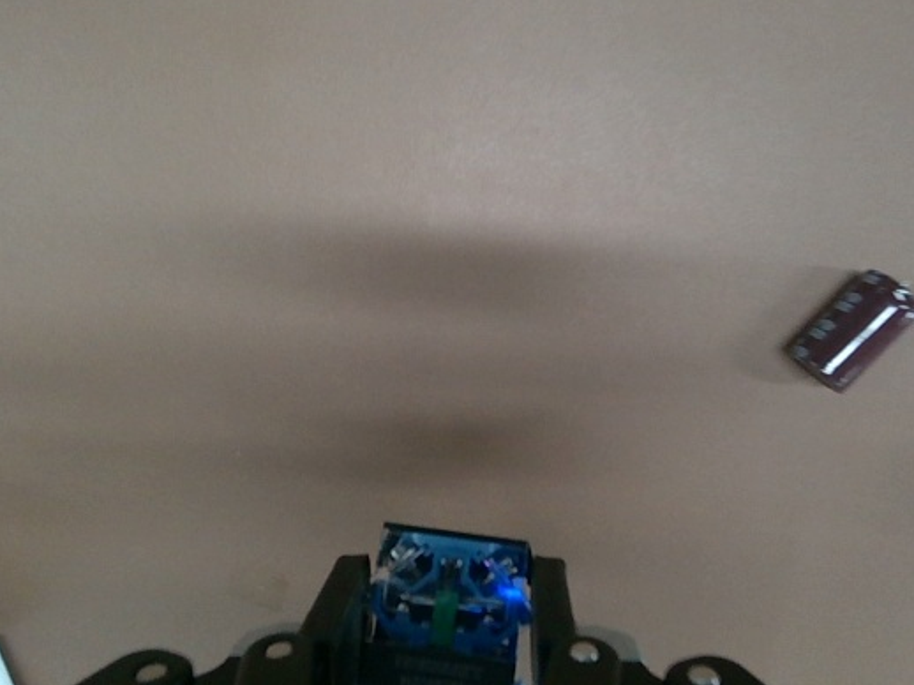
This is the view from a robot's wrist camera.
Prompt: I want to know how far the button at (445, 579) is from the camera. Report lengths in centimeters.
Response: about 15.0 centimeters

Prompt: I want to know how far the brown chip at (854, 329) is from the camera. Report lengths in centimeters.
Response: about 29.9 centimeters

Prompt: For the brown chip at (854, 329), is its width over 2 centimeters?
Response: yes

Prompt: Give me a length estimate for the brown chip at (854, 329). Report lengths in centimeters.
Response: about 5.3 centimeters

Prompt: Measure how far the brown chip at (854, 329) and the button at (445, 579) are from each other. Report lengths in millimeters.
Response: about 232 millimeters

